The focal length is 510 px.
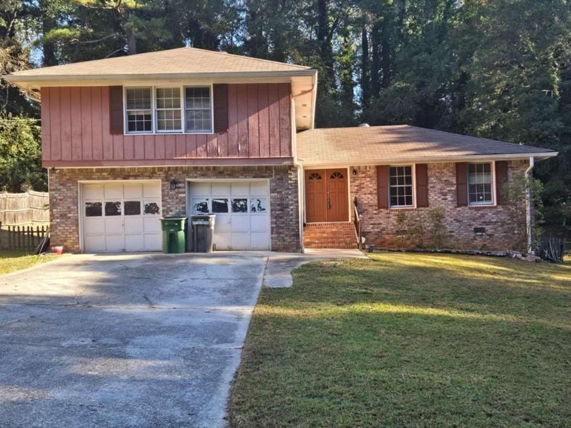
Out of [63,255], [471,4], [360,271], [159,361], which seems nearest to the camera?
[159,361]

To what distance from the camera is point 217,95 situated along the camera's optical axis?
14.0 m

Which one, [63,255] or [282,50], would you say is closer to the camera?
[63,255]

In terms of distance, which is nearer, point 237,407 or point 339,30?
point 237,407

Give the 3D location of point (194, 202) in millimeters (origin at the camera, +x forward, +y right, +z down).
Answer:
(14558, -2570, -320)

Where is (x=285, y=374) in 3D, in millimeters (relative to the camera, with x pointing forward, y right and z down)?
(4841, 4, 1515)

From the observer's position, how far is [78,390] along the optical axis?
4.61 meters

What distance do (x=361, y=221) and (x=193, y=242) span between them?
6.26 m

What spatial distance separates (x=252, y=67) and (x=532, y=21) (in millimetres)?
18182

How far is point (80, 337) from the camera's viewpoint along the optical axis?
20.8 ft

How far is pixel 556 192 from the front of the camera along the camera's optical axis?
79.9ft

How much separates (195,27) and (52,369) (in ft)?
110

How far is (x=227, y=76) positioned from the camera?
533 inches

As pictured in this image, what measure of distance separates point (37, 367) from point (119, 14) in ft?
102

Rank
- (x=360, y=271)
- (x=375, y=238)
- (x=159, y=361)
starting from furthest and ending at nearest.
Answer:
1. (x=375, y=238)
2. (x=360, y=271)
3. (x=159, y=361)

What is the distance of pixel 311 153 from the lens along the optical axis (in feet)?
60.4

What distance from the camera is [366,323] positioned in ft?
22.6

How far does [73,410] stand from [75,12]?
3272cm

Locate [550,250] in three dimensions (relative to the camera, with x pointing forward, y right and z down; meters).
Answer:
(17.00, 8.90, 1.23)

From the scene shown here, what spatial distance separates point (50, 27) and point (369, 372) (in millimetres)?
33571

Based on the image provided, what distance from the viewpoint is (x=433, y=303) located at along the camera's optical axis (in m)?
8.40

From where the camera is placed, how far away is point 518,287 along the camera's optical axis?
10.2 m

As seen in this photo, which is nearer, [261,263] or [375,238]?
[261,263]
